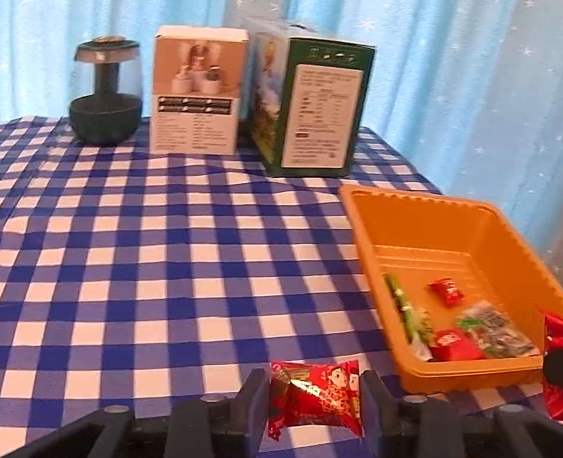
The range from the camera to point (286, 185) is 60.5 centimeters.
Point (488, 233) sits 51.2 centimeters from the camera.
Seen from the camera, point (207, 104) lies at a depth of 63.5 centimeters.
Going straight from point (488, 233) to point (83, 282) covers 46.8 centimeters.
From the lens, point (137, 87) is about 66.6 centimeters away.
Point (523, 316) sits 41.7 centimeters from the camera.
